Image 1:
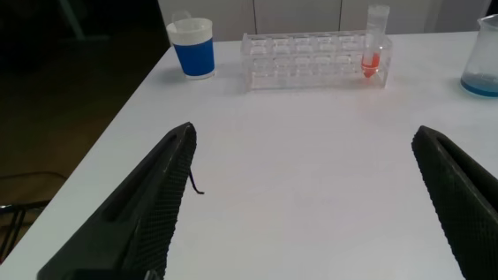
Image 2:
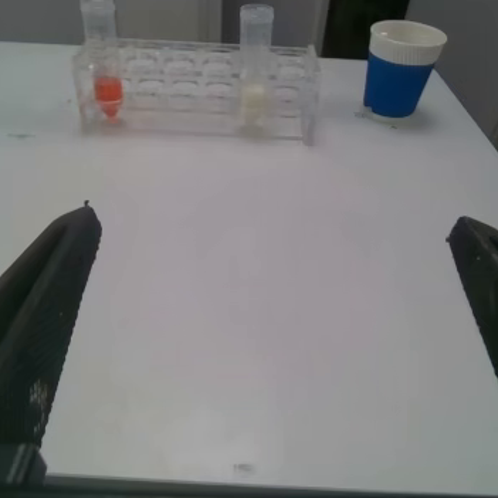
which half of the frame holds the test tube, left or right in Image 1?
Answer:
Right
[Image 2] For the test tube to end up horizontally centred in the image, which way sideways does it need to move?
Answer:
Right
